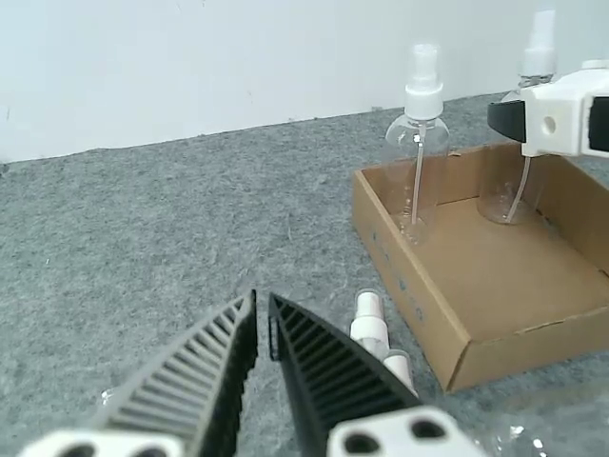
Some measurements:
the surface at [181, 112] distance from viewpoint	0.589 m
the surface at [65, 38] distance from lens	0.509 m
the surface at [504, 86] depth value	0.650 m
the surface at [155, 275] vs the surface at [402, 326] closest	The surface at [402, 326]
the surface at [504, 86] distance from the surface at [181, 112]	0.478 m
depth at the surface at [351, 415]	0.087 m
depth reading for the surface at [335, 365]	0.101 m
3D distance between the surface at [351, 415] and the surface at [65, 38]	0.578 m
